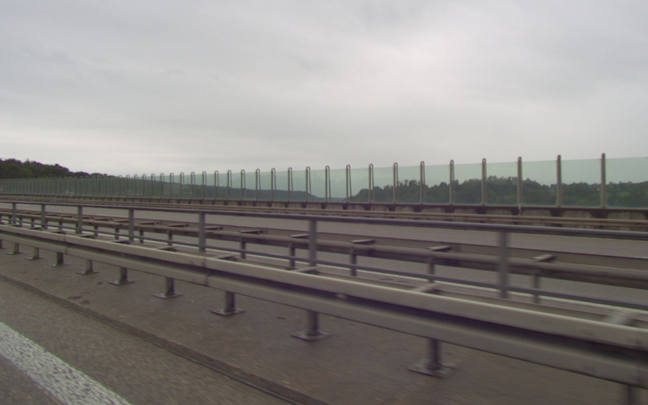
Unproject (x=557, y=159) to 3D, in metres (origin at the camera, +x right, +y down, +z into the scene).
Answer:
(11.43, -2.04, 23.40)

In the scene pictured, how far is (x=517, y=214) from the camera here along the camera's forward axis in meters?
24.8

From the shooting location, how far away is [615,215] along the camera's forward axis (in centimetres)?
2154

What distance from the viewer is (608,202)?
71.9 ft

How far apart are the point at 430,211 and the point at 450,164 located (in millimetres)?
2903

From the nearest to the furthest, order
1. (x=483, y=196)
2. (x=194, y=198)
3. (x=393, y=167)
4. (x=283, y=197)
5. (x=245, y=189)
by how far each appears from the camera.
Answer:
1. (x=483, y=196)
2. (x=393, y=167)
3. (x=283, y=197)
4. (x=245, y=189)
5. (x=194, y=198)

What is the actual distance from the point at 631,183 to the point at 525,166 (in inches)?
196

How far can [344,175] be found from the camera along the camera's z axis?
110 ft

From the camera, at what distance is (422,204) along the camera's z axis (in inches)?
1154

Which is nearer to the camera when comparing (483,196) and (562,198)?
(562,198)

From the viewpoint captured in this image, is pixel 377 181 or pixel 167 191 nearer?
pixel 377 181

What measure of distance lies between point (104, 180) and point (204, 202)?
2208cm

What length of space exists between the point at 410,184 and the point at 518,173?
683cm

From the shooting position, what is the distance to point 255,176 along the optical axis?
40328 mm

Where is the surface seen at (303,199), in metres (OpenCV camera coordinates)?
(-1.47, -0.26, 36.56)

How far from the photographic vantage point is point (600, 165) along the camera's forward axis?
870 inches

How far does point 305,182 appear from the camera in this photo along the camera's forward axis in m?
36.1

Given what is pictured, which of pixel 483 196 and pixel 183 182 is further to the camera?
pixel 183 182

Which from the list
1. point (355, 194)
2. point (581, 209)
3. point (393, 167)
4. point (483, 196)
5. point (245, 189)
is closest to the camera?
point (581, 209)

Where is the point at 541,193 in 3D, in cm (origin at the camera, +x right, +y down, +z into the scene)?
(1084, -42, 2403)

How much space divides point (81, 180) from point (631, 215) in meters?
65.1

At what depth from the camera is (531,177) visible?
24.5 metres

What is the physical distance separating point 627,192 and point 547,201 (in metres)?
3.58
